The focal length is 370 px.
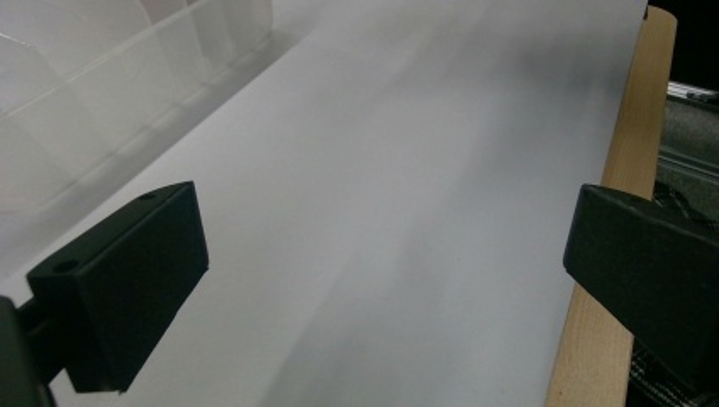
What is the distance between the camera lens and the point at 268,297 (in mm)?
156

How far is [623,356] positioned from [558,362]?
27mm

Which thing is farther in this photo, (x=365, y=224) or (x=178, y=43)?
(x=178, y=43)

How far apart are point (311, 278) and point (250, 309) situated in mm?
28

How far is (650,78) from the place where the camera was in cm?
26.8

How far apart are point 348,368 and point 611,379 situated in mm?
100

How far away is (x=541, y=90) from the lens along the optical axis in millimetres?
252

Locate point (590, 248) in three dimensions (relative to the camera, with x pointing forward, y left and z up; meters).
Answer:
(0.087, -0.055, -0.011)

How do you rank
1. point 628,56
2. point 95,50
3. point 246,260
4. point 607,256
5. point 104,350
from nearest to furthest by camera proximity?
point 104,350, point 607,256, point 246,260, point 95,50, point 628,56

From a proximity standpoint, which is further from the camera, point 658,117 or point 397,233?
point 658,117

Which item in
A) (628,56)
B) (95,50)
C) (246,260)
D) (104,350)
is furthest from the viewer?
(628,56)

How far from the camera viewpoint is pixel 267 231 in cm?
17.6

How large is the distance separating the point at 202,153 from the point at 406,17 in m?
0.204

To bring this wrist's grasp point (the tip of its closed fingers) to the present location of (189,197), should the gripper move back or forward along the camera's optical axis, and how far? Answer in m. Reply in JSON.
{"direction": "back", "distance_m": 0.037}

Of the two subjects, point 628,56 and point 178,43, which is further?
point 628,56

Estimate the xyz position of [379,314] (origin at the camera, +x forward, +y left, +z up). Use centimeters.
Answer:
(15.3, -0.8, -4.6)

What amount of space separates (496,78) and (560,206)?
11.2cm

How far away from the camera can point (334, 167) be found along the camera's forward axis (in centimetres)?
20.3

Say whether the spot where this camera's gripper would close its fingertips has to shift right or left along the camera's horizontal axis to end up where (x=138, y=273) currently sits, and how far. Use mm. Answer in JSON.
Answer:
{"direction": "left", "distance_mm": 46}

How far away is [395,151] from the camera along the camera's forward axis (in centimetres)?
21.2

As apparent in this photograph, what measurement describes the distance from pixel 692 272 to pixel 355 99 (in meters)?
0.202

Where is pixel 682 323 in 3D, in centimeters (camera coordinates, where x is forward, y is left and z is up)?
(6.7, -5.9, -2.2)

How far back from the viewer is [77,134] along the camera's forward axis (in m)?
0.177

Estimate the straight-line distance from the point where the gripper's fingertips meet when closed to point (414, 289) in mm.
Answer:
61

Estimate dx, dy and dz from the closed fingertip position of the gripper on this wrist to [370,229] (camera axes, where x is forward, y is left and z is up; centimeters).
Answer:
(6.7, 0.5, -1.1)

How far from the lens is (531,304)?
157mm

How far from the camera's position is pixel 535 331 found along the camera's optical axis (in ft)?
0.492
